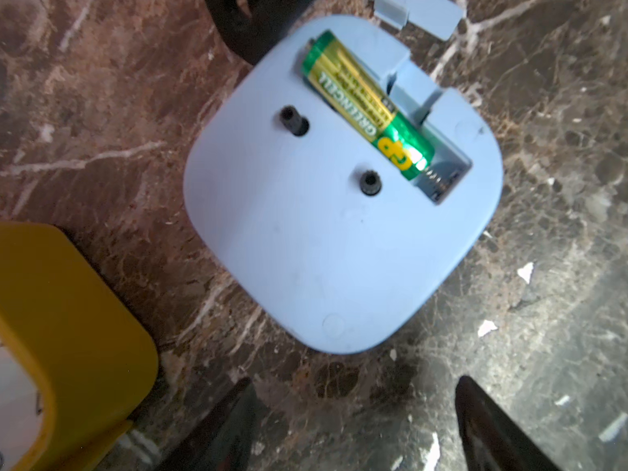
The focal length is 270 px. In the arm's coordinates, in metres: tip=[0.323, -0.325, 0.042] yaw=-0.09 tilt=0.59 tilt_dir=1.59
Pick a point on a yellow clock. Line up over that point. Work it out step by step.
Yellow clock: at (55, 315)
Where the gripper would land: (357, 366)
Offset right in the picture ~ -0.107 m
Offset up in the picture ~ 0.025 m
Picture right, in the arm's axes = (cos(yaw), sin(yaw)) = (cos(-0.09), sin(-0.09)) = (0.996, -0.090)
Picture up, in the arm's axes = (-sin(yaw), cos(yaw)) = (0.090, 0.996)
Move = offset right * picture right + offset up * picture up = -0.107 * (0.996, -0.090) + 0.025 * (0.090, 0.996) = (-0.104, 0.035) m
Goal = tip + move = (0.323, -0.325) + (-0.104, 0.035) = (0.219, -0.290) m
Distance to move = sqrt((-0.104)**2 + 0.035**2) = 0.110 m
Lined up before moving (within 0.02 m)? 0.110 >= 0.02, so no
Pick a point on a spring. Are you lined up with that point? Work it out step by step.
Spring: at (434, 179)
Where the gripper would land: (357, 366)
Offset right in the picture ~ 0.026 m
Offset up in the picture ~ 0.065 m
Picture right, in the arm's axes = (cos(yaw), sin(yaw)) = (cos(-0.09), sin(-0.09)) = (0.996, -0.090)
Picture up, in the arm's axes = (-sin(yaw), cos(yaw)) = (0.090, 0.996)
Move = offset right * picture right + offset up * picture up = 0.026 * (0.996, -0.090) + 0.065 * (0.090, 0.996) = (0.032, 0.062) m
Goal = tip + move = (0.323, -0.325) + (0.032, 0.062) = (0.355, -0.263) m
Distance to move = sqrt(0.032**2 + 0.062**2) = 0.070 m
Lined up (within 0.02 m)? 0.070 >= 0.02, so no
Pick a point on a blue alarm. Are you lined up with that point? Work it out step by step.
Blue alarm: at (308, 252)
Where the gripper would land: (357, 366)
Offset right in the picture ~ -0.012 m
Offset up in the picture ~ 0.044 m
Picture right, in the arm's axes = (cos(yaw), sin(yaw)) = (cos(-0.09), sin(-0.09)) = (0.996, -0.090)
Picture up, in the arm's axes = (-sin(yaw), cos(yaw)) = (0.090, 0.996)
Move = offset right * picture right + offset up * picture up = -0.012 * (0.996, -0.090) + 0.044 * (0.090, 0.996) = (-0.008, 0.045) m
Goal = tip + move = (0.323, -0.325) + (-0.008, 0.045) = (0.315, -0.280) m
Distance to move = sqrt((-0.008)**2 + 0.045**2) = 0.046 m
Lined up (within 0.02 m)? 0.046 >= 0.02, so no
